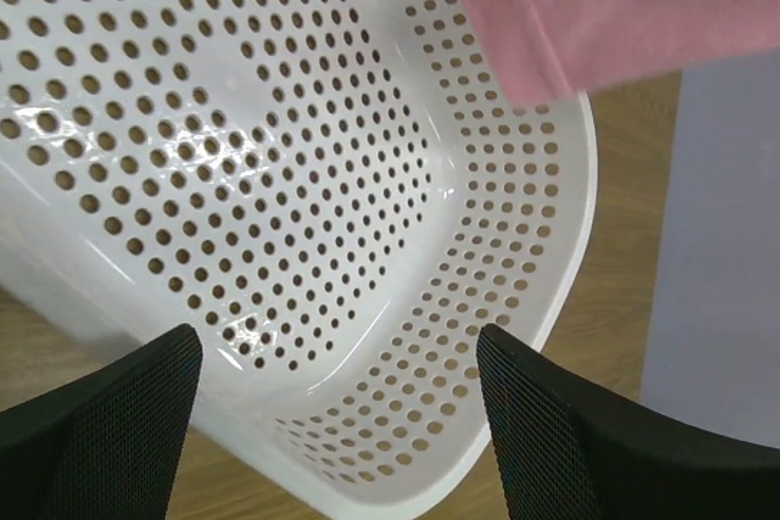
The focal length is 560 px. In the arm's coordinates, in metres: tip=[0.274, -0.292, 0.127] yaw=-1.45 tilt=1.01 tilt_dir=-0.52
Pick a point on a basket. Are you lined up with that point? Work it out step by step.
Basket: pixel (234, 127)
Spot straight below the gripper: (153, 282)
Error right in the image ≈ 0.040 m
Error up in the image ≈ 0.065 m
Image right, in the arm's axes = (cos(yaw), sin(yaw)) = (cos(-1.45), sin(-1.45)) = (0.121, -0.993)
Image up, in the arm's axes = (-sin(yaw), cos(yaw)) = (0.993, 0.121)
Move = error right × image right + error up × image up = 0.040 × (0.121, -0.993) + 0.065 × (0.993, 0.121) = (0.069, -0.032) m
Target = tip + move = (0.274, -0.292) + (0.069, -0.032) = (0.343, -0.324) m
Distance to move = √(0.069² + (-0.032)²) = 0.076 m
Lined up (within 0.02 m)? 0.076 ≥ 0.02, so no
